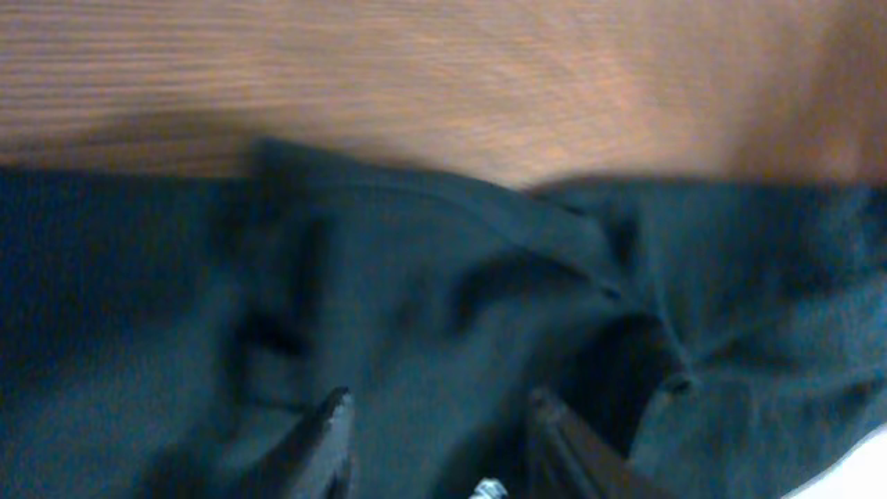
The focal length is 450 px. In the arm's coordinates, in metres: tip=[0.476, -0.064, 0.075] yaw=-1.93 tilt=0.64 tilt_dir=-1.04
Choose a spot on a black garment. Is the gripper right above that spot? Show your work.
Black garment: at (433, 290)
Spot straight below the gripper: (350, 344)
Gap right in the picture ~ 0.035 m
Gap up in the picture ~ 0.020 m
Picture right, in the arm's axes = (cos(yaw), sin(yaw)) = (cos(-1.93), sin(-1.93)) = (-0.352, -0.936)
Picture up, in the arm's axes = (-sin(yaw), cos(yaw)) = (0.936, -0.352)
Move = gap right * picture right + gap up * picture up = 0.035 * (-0.352, -0.936) + 0.020 * (0.936, -0.352) = (0.006, -0.040) m
New position = tip + move = (0.476, -0.064) + (0.006, -0.040) = (0.482, -0.104) m
Length of the move = sqrt(0.006**2 + (-0.040)**2) = 0.040 m
Lined up (within 0.02 m)? 0.040 >= 0.02, so no
